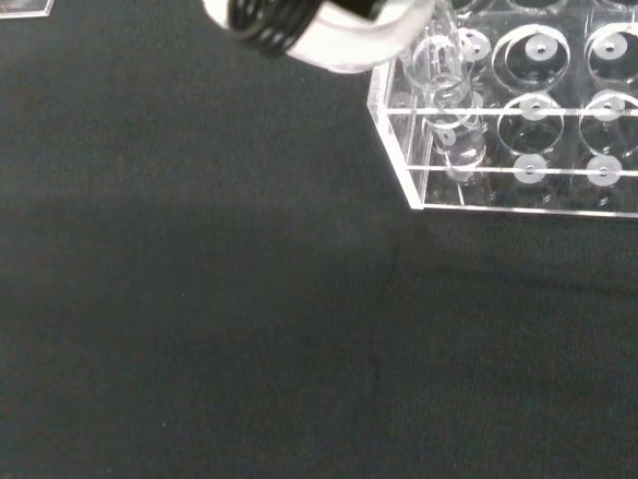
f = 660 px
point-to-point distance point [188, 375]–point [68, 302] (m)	0.065
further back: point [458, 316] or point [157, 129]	point [157, 129]
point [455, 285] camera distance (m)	0.234
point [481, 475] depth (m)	0.209
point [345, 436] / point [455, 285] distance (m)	0.065
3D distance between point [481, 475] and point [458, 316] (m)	0.051
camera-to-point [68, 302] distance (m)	0.277
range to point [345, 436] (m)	0.226
